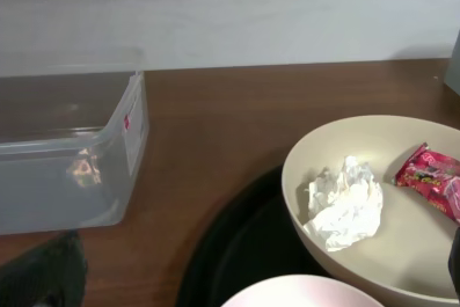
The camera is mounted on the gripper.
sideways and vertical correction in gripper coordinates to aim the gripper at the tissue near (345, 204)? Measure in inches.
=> Right: 2.3 inches and down: 4.5 inches
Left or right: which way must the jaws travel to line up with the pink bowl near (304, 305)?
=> Right
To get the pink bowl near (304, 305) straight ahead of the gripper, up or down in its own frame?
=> Down
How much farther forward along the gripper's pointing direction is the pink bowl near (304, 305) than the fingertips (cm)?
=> ~7.9 centimeters
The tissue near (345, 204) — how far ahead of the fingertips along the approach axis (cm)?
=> ~15.7 centimeters
